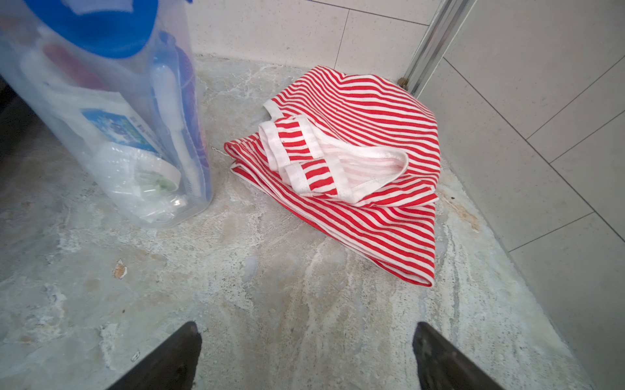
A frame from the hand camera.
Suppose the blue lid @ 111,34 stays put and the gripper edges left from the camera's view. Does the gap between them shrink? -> Yes
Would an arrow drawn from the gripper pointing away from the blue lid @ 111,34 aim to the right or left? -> Right
